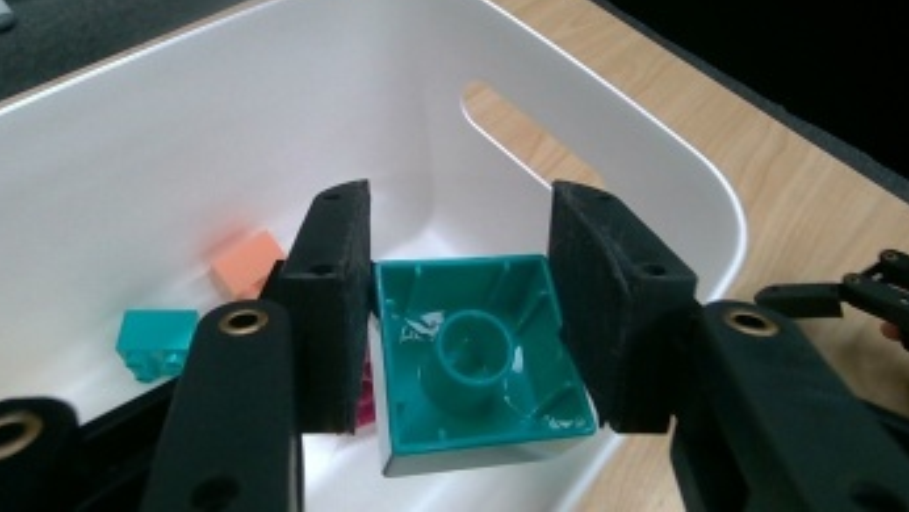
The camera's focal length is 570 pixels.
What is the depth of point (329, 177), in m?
0.310
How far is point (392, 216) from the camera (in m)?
0.332
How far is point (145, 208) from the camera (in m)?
0.234
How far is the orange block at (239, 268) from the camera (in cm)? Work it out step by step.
True span ≈ 3.4 cm
Edge pixels: (219, 289), (271, 237)
Span in the image = sqrt((271 - 219)^2 + (289 - 237)^2) = 74 px
Depth = focal length * true span / span in the image = 570 * 3.4 / 74 = 26.2 cm
